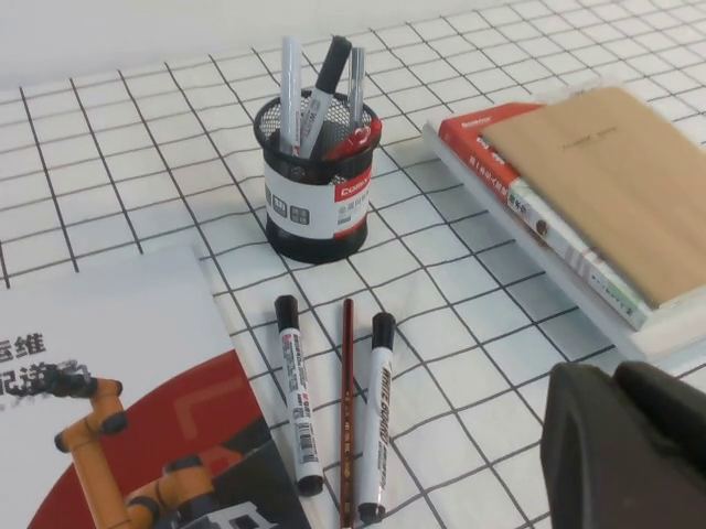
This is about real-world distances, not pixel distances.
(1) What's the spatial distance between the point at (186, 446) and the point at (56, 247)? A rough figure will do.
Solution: Close to 8 inches.
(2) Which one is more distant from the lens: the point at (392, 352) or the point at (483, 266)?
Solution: The point at (483, 266), I'd say.
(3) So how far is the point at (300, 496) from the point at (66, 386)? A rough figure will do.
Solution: My estimate is 7 inches.
